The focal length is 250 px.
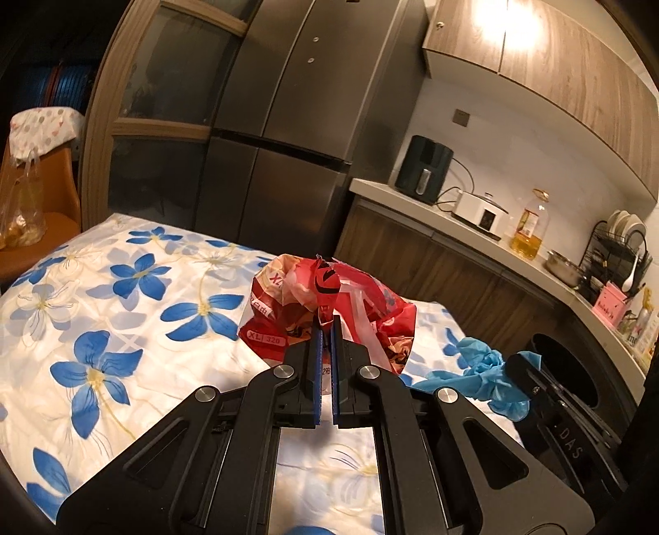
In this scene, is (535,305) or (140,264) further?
(535,305)

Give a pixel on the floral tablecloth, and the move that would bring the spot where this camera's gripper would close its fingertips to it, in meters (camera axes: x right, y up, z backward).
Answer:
(123, 312), offset (-0.219, -0.020, -0.071)

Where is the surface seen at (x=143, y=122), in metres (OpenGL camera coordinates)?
(-0.740, 0.564, -0.693)

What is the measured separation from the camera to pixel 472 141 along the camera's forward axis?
3.547 ft

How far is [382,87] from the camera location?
710mm

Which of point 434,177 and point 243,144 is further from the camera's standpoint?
point 434,177

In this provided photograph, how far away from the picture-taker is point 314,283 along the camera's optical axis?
123 mm

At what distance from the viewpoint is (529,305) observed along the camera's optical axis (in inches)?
27.19

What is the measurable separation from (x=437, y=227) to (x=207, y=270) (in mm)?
717

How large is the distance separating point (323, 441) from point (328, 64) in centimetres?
96.9

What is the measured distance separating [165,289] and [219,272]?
9.3 centimetres

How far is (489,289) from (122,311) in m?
0.972

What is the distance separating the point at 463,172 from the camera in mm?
1141

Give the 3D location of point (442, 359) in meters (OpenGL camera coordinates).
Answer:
(0.184, -0.155, -0.348)

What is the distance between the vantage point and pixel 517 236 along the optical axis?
94.7 cm

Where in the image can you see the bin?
[576,370]

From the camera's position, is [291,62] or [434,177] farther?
[434,177]

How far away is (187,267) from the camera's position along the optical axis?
0.325 m

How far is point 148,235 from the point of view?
0.361 m
